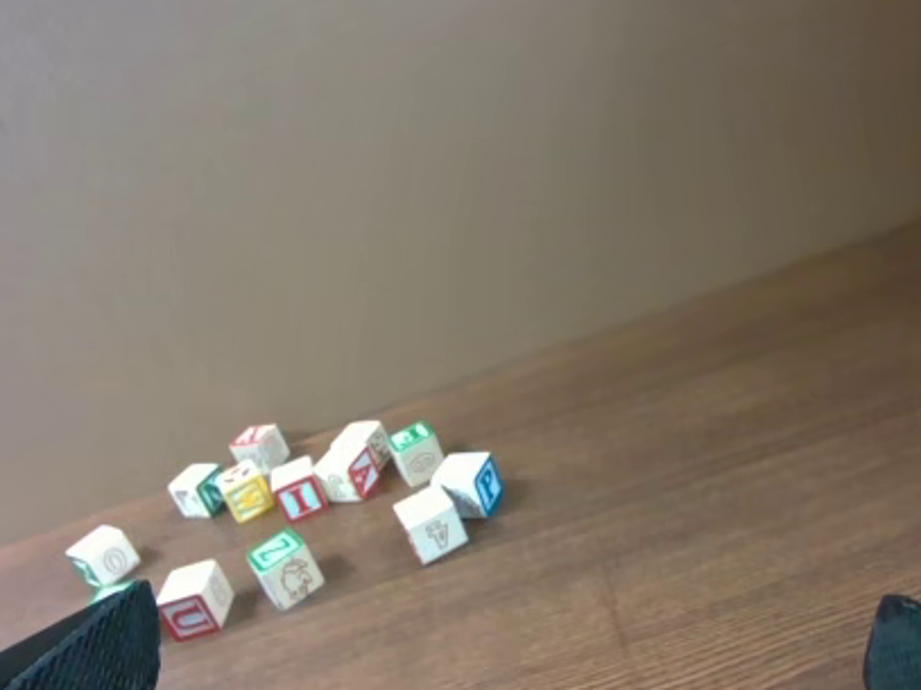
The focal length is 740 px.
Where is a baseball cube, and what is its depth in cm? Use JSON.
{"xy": [281, 562], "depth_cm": 42.8}
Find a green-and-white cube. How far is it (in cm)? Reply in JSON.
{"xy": [412, 442], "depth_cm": 50.3}
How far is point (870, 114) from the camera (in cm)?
62.4
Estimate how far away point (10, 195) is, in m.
0.54
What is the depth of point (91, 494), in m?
0.63
